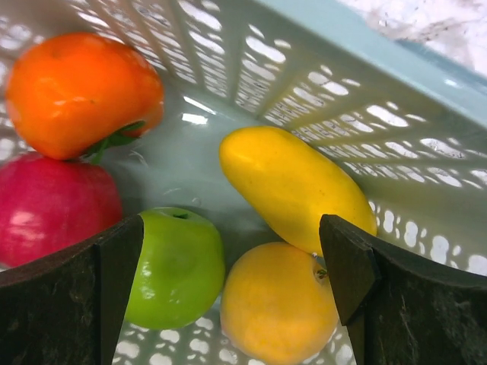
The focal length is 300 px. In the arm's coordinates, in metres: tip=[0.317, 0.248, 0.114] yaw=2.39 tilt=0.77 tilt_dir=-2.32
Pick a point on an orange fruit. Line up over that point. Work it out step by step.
Orange fruit: pixel (80, 87)
Spot straight below the gripper: (234, 194)
Gap right in the image: about -0.072 m
Gap up in the image: about 0.065 m
Image right, in the arm's axes = (cos(yaw), sin(yaw)) = (cos(2.39), sin(2.39)) = (-0.731, 0.683)
Image up, in the arm's axes = (-sin(yaw), cos(yaw)) = (-0.683, -0.731)
Move = gap right * image right + gap up * image up = -0.072 * (-0.731, 0.683) + 0.065 * (-0.683, -0.731) = (0.008, -0.097) m
Target = tip + move = (0.317, 0.248) + (0.008, -0.097) = (0.325, 0.151) m
Distance to move = sqrt(0.008^2 + (-0.097)^2) = 0.097 m
Lined up before the move (within 0.02 m)? 0.097 >= 0.02, so no
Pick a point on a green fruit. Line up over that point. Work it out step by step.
Green fruit: pixel (179, 274)
Spot straight below the gripper: (234, 194)
Gap right in the image: about -0.031 m
Gap up in the image: about -0.037 m
Image right, in the arm's axes = (cos(yaw), sin(yaw)) = (cos(2.39), sin(2.39)) = (-0.731, 0.683)
Image up, in the arm's axes = (-sin(yaw), cos(yaw)) = (-0.683, -0.731)
Move = gap right * image right + gap up * image up = -0.031 * (-0.731, 0.683) + (-0.037) * (-0.683, -0.731) = (0.048, 0.006) m
Target = tip + move = (0.317, 0.248) + (0.048, 0.006) = (0.365, 0.254) m
Distance to move = sqrt(0.048^2 + 0.006^2) = 0.048 m
Lined up before the move (within 0.02 m)? 0.048 >= 0.02, so no
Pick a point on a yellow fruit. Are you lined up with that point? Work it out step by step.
Yellow fruit: pixel (279, 315)
Spot straight below the gripper: (234, 194)
Gap right in the image: about 0.026 m
Gap up in the image: about -0.060 m
Image right, in the arm's axes = (cos(yaw), sin(yaw)) = (cos(2.39), sin(2.39)) = (-0.731, 0.683)
Image up, in the arm's axes = (-sin(yaw), cos(yaw)) = (-0.683, -0.731)
Move = gap right * image right + gap up * image up = 0.026 * (-0.731, 0.683) + (-0.060) * (-0.683, -0.731) = (0.022, 0.062) m
Target = tip + move = (0.317, 0.248) + (0.022, 0.062) = (0.339, 0.310) m
Distance to move = sqrt(0.022^2 + 0.062^2) = 0.066 m
Lined up (within 0.02 m)? 0.066 >= 0.02, so no
